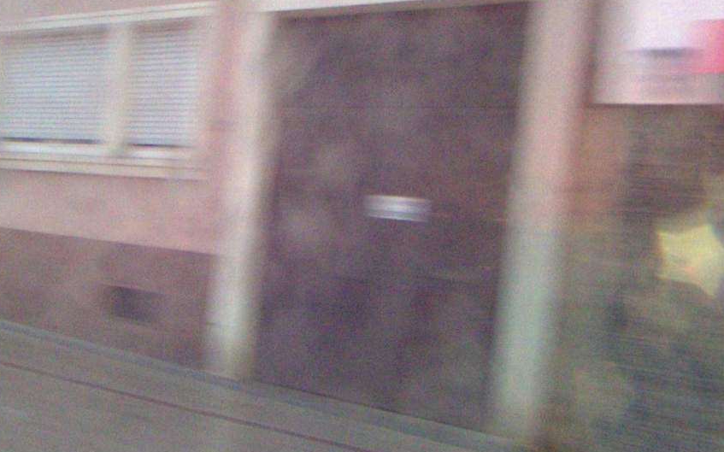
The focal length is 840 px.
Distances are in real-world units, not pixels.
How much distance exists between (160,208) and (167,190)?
20cm

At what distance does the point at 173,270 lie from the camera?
8419mm

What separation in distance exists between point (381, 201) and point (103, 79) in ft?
12.1

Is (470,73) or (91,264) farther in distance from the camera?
(91,264)

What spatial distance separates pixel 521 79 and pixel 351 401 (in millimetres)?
3040

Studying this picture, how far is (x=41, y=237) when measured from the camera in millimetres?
9242

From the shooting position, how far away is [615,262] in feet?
21.8

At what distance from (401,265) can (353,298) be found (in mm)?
548

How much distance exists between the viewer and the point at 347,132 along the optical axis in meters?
7.97

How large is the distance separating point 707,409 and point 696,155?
66.9 inches

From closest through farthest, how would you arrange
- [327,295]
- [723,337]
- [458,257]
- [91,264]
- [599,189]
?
1. [723,337]
2. [599,189]
3. [458,257]
4. [327,295]
5. [91,264]

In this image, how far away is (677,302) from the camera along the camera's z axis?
6486 millimetres

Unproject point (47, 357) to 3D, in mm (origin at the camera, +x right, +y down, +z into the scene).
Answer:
(-3363, 1364, 8624)

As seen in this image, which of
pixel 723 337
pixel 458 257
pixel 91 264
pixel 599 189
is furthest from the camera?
pixel 91 264

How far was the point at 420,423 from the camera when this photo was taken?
24.0ft

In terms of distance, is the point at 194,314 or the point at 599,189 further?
the point at 194,314

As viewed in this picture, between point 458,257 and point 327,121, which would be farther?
point 327,121

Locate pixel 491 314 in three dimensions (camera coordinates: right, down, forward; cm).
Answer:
(103, 70, 727)

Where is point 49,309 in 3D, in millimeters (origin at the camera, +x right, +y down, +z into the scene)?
(-3538, 915, 9130)

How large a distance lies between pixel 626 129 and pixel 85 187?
547cm

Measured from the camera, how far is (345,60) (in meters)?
8.03

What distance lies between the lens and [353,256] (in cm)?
783

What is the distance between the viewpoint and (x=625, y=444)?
654 cm
